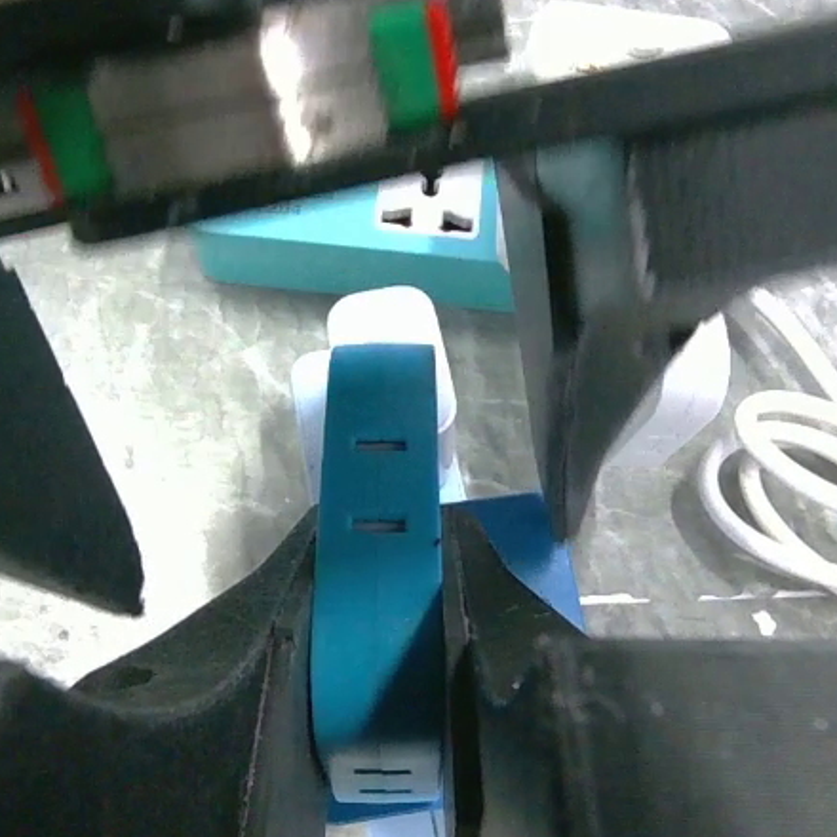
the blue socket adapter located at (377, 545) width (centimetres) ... 1.6
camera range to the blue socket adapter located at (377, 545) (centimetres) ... 10.9
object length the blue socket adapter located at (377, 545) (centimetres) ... 6.6
